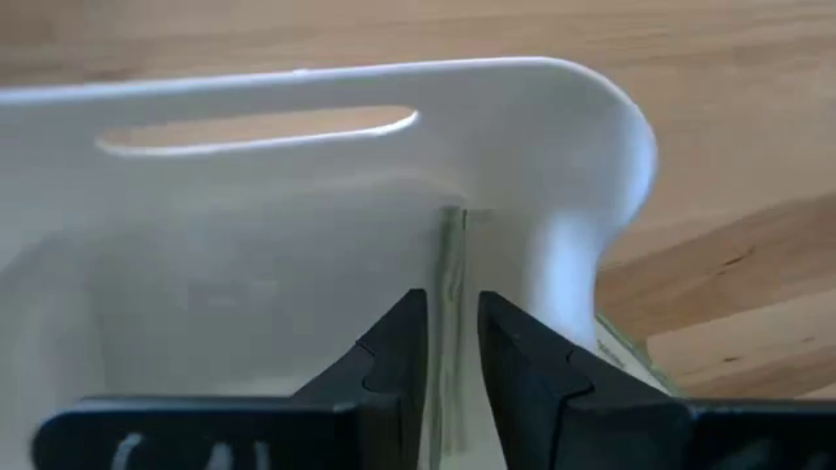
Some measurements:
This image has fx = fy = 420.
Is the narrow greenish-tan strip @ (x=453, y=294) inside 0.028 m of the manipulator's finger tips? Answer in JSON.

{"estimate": false}

